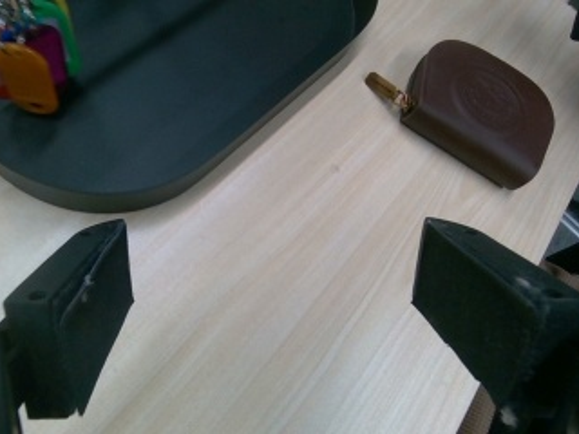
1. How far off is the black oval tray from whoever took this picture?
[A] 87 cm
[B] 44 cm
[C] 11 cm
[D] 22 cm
[D]
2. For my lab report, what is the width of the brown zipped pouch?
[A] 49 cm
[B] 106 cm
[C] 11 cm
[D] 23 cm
[C]
